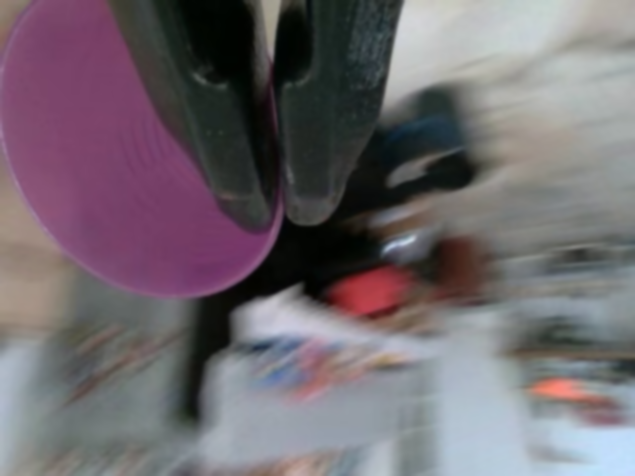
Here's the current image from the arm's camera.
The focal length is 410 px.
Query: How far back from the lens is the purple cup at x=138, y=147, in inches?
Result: 4.7
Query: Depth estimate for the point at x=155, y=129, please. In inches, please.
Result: 4.7
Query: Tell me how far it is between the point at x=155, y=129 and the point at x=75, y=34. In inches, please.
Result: 1.2
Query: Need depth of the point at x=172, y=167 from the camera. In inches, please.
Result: 4.8
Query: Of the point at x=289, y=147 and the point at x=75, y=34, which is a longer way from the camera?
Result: point at x=75, y=34
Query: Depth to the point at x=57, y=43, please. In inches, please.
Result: 3.7
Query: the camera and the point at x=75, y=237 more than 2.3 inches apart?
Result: Yes
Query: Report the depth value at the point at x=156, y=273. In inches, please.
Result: 4.5
